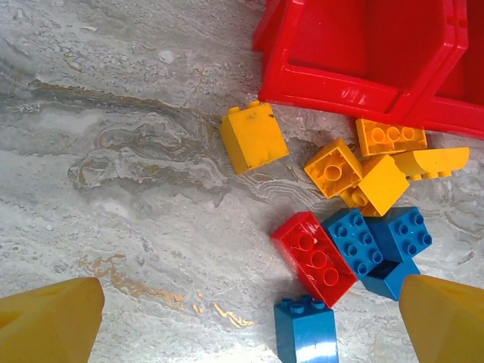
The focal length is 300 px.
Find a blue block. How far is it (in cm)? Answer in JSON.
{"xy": [306, 330], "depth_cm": 19.4}
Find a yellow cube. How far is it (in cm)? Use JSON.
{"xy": [252, 135], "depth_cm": 19.8}
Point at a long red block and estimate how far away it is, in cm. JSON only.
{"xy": [314, 257], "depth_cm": 21.8}
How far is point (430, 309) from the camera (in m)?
0.08
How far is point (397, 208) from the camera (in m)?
0.24
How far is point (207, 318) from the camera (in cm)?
20.6
